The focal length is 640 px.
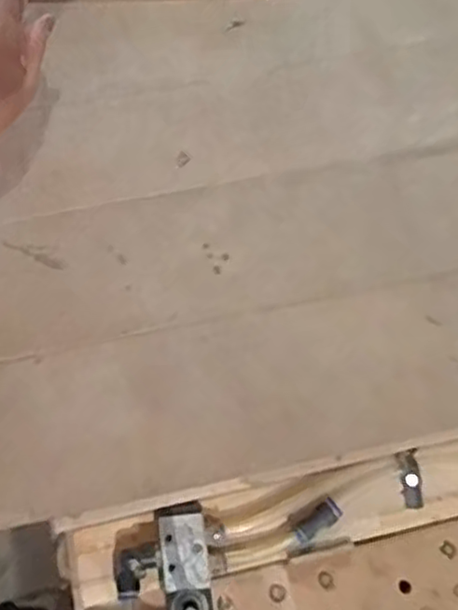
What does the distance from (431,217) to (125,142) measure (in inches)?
11.08

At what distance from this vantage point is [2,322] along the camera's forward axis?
0.521m

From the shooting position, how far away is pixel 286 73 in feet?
2.042

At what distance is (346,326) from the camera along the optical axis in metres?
0.551

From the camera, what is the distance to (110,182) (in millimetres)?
566

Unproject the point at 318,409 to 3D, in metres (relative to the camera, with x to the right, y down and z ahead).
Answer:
(0.066, 0.076, 0.526)

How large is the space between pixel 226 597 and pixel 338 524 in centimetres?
10.5

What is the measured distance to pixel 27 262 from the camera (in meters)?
0.537

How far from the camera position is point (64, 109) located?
585 millimetres

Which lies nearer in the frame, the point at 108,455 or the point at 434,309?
the point at 108,455

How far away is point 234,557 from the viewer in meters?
0.560

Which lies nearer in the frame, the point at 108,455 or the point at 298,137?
the point at 108,455

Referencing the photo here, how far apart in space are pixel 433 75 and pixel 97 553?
529 mm

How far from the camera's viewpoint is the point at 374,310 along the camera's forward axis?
557 millimetres

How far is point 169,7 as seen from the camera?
2.078 feet

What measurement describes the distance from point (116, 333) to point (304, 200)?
205 millimetres

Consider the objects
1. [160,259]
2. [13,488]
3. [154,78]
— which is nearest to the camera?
[13,488]

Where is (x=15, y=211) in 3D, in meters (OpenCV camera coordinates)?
(-0.189, -0.082, 0.549)

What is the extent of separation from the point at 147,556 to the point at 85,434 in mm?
114

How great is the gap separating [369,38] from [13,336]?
1.487ft

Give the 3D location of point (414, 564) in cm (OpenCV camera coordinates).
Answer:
(14.5, 20.2, 58.8)

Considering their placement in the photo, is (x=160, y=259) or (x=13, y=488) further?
(x=160, y=259)

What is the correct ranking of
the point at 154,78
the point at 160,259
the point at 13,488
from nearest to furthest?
the point at 13,488, the point at 160,259, the point at 154,78
